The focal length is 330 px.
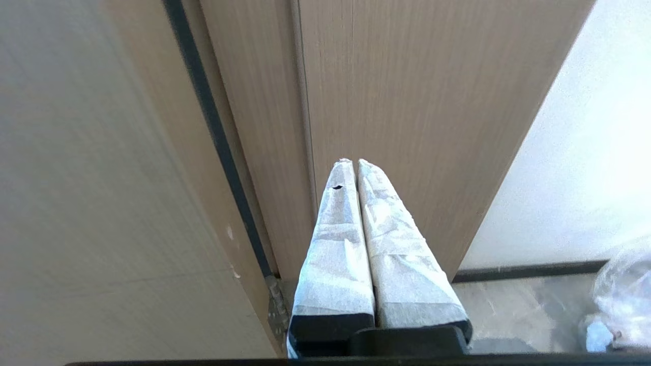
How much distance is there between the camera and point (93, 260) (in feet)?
0.951

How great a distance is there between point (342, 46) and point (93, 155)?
0.174 m

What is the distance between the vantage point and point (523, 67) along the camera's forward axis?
23.5 cm

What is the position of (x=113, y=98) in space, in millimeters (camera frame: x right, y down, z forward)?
(-117, -49, 182)

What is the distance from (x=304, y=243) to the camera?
0.407 meters

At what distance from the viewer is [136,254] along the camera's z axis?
0.287 meters

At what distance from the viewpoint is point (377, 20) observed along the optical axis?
208 mm

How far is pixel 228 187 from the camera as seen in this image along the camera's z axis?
30.7 centimetres

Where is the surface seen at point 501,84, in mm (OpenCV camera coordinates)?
(131, -77, 244)

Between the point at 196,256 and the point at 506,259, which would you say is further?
the point at 506,259

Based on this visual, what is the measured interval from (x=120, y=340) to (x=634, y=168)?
83.5 centimetres

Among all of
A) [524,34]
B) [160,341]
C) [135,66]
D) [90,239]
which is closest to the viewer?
[135,66]

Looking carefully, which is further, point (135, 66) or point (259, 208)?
point (259, 208)

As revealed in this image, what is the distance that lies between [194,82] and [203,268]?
16.6 cm

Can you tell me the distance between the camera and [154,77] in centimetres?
18.9

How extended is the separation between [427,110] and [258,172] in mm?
162

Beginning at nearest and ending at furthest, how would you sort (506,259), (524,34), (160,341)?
(524,34), (160,341), (506,259)

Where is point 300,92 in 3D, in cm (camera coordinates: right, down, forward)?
(-1.9, -7.2, 25.2)

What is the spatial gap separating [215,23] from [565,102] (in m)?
0.470

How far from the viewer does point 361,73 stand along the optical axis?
234 millimetres

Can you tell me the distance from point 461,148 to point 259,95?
176 mm

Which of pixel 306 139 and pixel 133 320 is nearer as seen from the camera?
pixel 306 139

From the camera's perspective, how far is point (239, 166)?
0.315 meters
